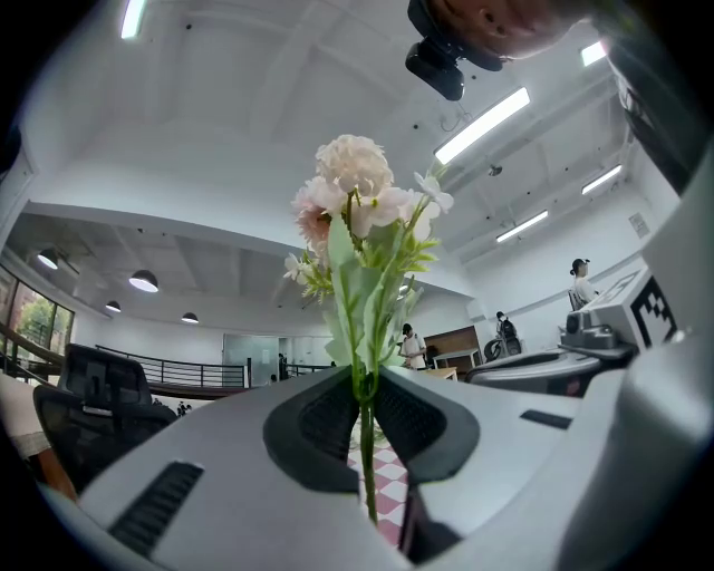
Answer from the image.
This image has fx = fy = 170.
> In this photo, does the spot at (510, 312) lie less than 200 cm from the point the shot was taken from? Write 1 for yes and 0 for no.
0
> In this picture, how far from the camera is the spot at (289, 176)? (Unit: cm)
Approx. 208.0 cm
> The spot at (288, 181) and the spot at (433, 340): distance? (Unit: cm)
Approx. 689.7 cm
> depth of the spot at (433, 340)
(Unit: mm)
Approx. 6286 mm
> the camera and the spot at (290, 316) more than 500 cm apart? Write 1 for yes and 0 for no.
1
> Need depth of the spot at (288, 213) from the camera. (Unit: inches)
Approx. 72.2 in
